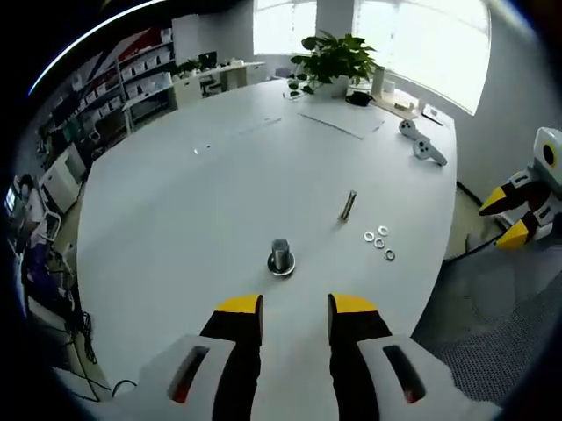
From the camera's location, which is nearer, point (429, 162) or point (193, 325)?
point (193, 325)

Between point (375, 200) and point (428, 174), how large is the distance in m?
0.24

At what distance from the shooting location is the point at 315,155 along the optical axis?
418 mm

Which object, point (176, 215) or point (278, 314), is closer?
point (278, 314)

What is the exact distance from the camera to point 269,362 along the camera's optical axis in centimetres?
16.7

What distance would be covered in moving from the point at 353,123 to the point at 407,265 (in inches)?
19.87

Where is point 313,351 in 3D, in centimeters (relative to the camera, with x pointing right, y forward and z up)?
(2.6, 17.8, -16.5)

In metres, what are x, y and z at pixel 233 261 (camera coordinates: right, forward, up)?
(-0.085, 0.251, -0.068)

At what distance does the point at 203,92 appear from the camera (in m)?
3.17

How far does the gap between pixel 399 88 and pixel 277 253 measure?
2.65 metres

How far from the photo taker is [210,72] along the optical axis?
83.83 inches

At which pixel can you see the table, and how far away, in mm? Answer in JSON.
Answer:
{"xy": [176, 219], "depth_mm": 293}

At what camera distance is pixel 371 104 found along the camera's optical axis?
75.7cm

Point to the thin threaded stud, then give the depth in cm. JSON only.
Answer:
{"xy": [348, 205], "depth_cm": 27.4}

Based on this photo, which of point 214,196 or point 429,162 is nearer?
point 214,196

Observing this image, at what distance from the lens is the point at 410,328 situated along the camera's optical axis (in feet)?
0.61

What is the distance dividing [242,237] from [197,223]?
91 mm

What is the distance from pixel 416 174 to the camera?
1.313ft

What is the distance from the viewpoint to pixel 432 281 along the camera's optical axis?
228mm
